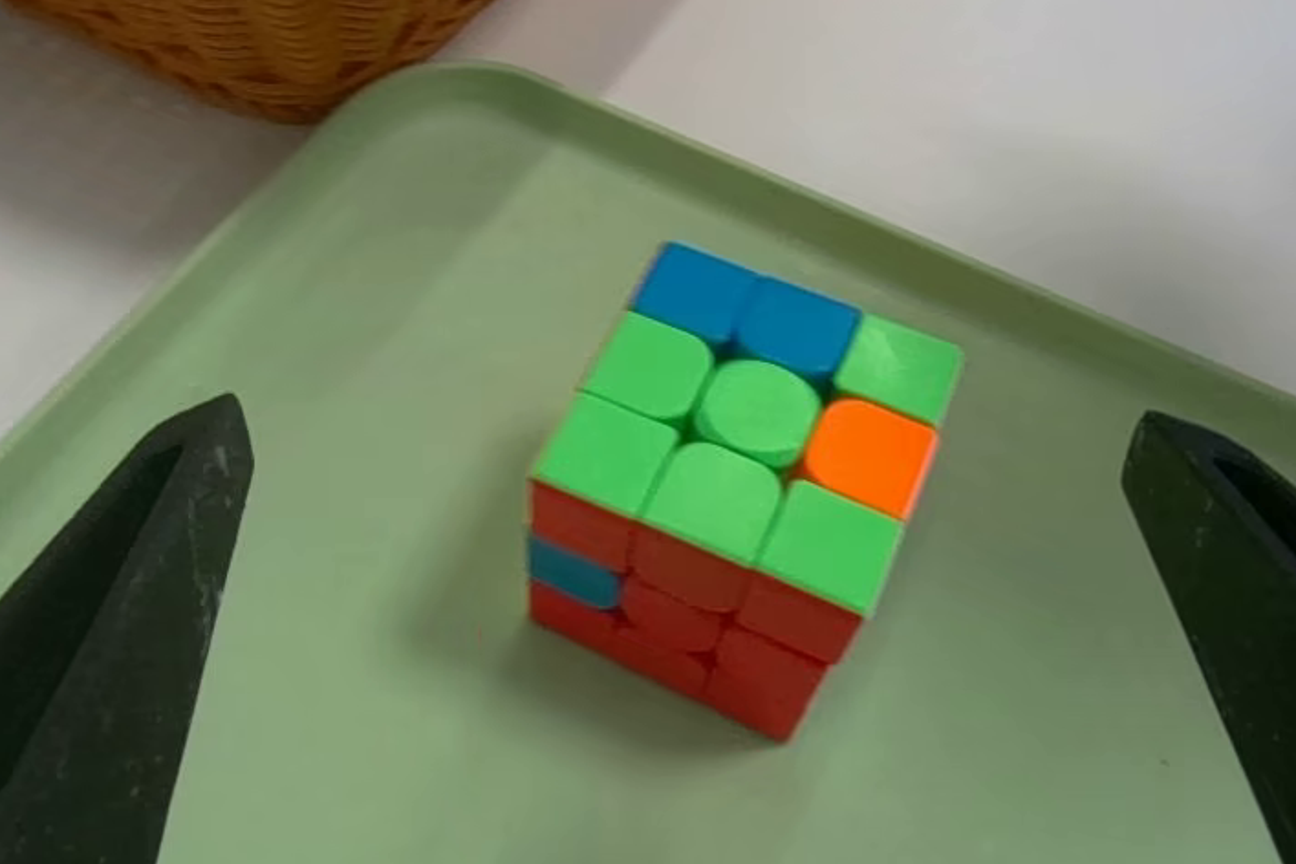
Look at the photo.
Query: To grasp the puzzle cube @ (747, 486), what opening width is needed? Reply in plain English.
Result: To fit around the puzzle cube @ (747, 486), the fingers should spread 0.055 metres.
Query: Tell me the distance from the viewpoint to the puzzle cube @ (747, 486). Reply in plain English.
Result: Looking through the camera, the puzzle cube @ (747, 486) is about 0.181 metres away.
